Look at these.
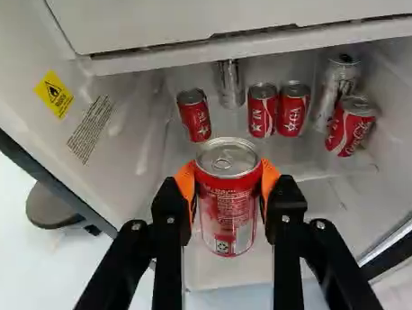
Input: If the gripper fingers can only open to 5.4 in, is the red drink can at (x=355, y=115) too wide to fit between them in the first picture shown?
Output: No.
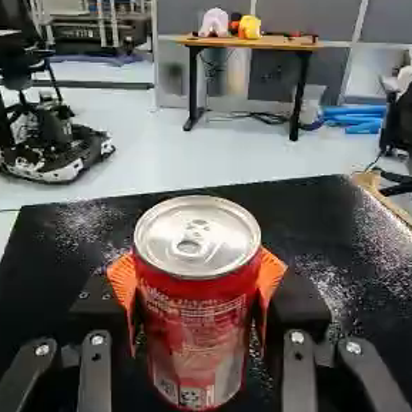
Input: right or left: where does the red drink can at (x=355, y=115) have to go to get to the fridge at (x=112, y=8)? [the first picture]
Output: left
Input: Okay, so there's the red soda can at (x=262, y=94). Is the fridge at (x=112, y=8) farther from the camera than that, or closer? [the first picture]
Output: closer
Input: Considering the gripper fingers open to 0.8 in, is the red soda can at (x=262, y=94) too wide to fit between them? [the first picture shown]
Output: Yes.
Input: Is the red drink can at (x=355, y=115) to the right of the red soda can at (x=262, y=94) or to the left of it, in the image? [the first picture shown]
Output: right
